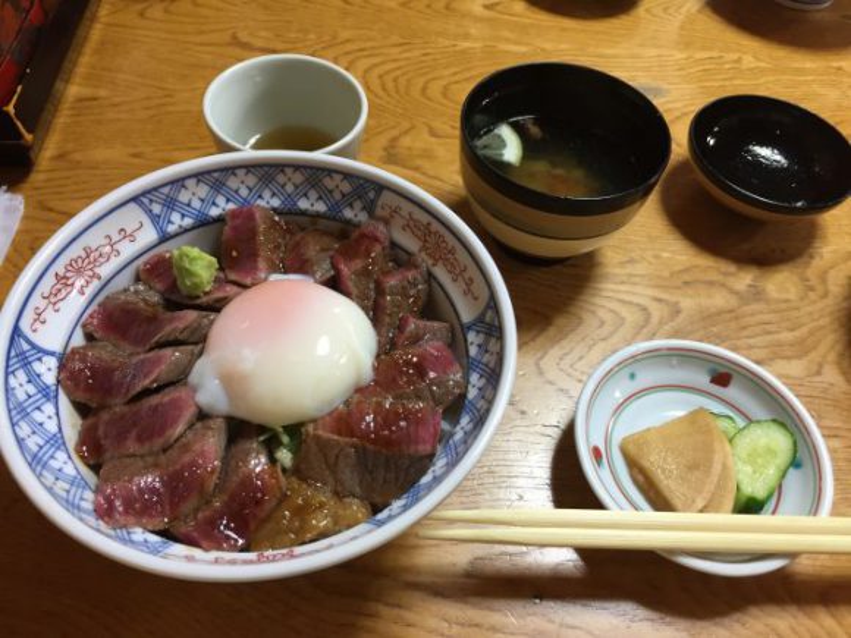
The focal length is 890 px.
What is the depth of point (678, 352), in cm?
40.3
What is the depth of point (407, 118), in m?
0.504
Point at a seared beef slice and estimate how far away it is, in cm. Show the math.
Pixel: (370, 446)
Edges: (294, 468), (439, 429)
Size in the image = sqrt((439 - 294)^2 + (468 - 429)^2) = 150 px
Actual size ≈ 5.6 cm
Depth = focal length * actual size / size in the image = 890 * 5.6 / 150 = 33.2 cm
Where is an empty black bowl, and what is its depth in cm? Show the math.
Pixel: (769, 157)
Edges: (690, 131), (850, 184)
Size in the image = sqrt((850 - 690)^2 + (184 - 131)^2) = 169 px
Actual size ≈ 9.2 cm
Depth = focal length * actual size / size in the image = 890 * 9.2 / 169 = 48.4 cm
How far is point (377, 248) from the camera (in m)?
0.369
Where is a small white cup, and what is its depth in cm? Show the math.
Pixel: (286, 103)
Edges: (204, 99), (367, 106)
Size in the image = sqrt((367 - 204)^2 + (106 - 99)^2) = 163 px
Actual size ≈ 8.2 cm
Depth = focal length * actual size / size in the image = 890 * 8.2 / 163 = 44.8 cm
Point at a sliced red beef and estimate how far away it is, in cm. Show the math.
Pixel: (121, 371)
Edges: (59, 380), (197, 358)
Size in the image = sqrt((197 - 59)^2 + (380 - 358)^2) = 140 px
Actual size ≈ 5.3 cm
Depth = focal length * actual size / size in the image = 890 * 5.3 / 140 = 33.7 cm
